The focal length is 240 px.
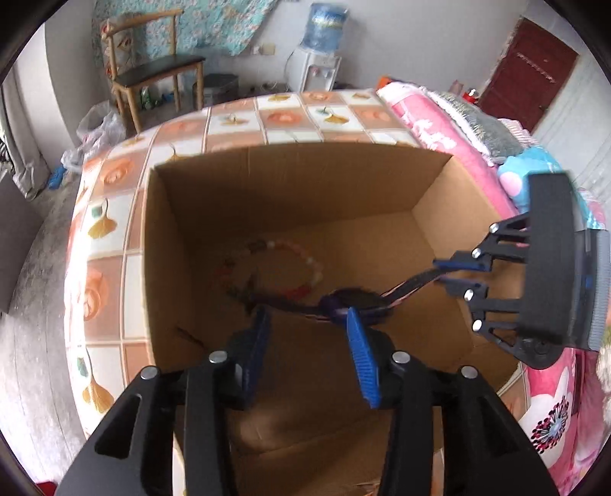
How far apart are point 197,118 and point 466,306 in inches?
20.34

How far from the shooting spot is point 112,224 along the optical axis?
0.691 feet

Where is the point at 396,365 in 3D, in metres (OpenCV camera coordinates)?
(0.031, 0.037, 0.070)

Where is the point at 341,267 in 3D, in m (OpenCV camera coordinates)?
(0.037, 0.010, 0.237)

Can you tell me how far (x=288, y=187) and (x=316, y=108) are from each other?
12.27 inches

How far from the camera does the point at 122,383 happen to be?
0.463ft

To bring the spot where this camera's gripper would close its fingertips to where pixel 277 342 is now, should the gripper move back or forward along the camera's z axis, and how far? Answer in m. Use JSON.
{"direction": "forward", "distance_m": 0.062}

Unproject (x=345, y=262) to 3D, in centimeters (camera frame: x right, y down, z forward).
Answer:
(4.1, 0.6, 24.1)

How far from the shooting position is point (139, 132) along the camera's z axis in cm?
73.7

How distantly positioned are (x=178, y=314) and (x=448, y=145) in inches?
21.41

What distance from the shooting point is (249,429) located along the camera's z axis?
5.97 inches

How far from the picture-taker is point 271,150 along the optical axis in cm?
15.9

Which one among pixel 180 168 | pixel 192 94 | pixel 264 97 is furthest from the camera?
pixel 192 94

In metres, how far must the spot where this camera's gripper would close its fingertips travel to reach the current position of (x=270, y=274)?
0.10

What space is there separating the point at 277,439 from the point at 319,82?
1732 mm

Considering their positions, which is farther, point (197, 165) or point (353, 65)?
point (353, 65)

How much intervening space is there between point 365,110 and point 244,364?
506mm

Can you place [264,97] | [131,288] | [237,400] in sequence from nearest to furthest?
[237,400] < [131,288] < [264,97]

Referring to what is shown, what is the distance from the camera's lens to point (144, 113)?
3.316ft

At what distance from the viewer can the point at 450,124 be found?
0.43 metres

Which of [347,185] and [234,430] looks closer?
[234,430]

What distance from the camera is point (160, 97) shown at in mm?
1051

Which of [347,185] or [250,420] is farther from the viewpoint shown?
[347,185]

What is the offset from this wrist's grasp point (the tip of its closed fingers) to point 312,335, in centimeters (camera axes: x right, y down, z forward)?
(0.6, 3.5, 7.1)

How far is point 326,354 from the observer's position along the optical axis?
0.20 meters

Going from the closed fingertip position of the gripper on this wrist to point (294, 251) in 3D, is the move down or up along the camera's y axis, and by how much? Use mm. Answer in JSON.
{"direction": "up", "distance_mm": 40}
